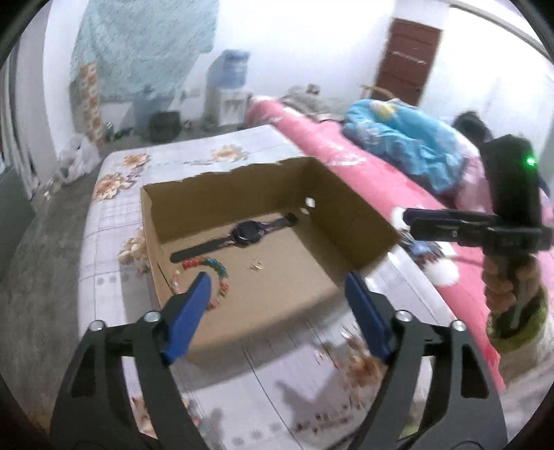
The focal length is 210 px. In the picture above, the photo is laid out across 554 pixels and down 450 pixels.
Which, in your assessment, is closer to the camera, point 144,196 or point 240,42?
point 144,196

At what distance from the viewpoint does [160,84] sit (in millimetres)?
1402

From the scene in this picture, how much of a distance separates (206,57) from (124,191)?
5.924ft

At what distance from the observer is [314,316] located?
27.7cm

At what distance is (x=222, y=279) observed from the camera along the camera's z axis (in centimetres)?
28.7

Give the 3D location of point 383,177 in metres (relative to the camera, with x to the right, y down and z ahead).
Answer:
(0.304, -0.122, 0.555)

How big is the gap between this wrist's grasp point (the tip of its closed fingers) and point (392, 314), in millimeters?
77

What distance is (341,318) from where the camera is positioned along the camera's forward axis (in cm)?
28.0

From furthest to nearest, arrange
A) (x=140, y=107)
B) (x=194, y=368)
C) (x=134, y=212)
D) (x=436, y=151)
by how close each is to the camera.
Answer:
(x=140, y=107)
(x=436, y=151)
(x=134, y=212)
(x=194, y=368)

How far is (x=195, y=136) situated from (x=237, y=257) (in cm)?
161.1

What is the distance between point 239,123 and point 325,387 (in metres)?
2.10

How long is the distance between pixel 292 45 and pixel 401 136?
1.85 metres

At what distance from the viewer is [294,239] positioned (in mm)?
370

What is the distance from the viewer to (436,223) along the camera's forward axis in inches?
5.40

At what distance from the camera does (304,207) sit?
17.10 inches

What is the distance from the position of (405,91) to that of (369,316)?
309.5 cm

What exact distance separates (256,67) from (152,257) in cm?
216.5

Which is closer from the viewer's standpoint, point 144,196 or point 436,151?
point 144,196

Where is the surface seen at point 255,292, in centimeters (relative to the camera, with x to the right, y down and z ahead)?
(-3.4, 10.2, 28.6)

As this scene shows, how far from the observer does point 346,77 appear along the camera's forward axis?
219.0 centimetres

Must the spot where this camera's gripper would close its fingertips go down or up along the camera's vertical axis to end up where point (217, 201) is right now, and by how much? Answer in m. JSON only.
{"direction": "up", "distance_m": 0.064}

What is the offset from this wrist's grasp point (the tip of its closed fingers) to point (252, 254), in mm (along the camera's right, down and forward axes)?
(-42, 20, 201)

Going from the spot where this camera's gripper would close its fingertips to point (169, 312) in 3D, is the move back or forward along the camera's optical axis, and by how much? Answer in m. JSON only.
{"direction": "back", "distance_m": 0.057}

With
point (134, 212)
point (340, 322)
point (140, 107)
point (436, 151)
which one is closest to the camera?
point (340, 322)

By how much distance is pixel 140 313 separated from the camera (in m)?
0.22

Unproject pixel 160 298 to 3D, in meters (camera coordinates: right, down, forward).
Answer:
(-0.098, 0.065, 0.147)
